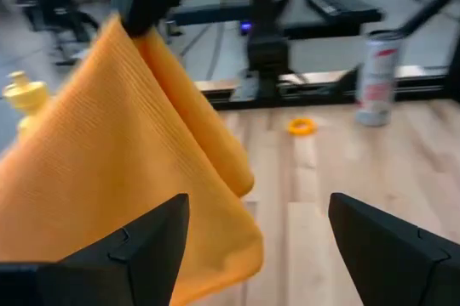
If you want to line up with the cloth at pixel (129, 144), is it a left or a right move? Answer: Confirmed: left.
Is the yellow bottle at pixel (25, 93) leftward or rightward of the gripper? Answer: Left, that's it.
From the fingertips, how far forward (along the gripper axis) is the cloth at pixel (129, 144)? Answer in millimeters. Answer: About 31 mm, forward only.
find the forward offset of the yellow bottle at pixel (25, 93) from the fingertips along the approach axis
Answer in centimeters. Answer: Around 27.0 cm forward.
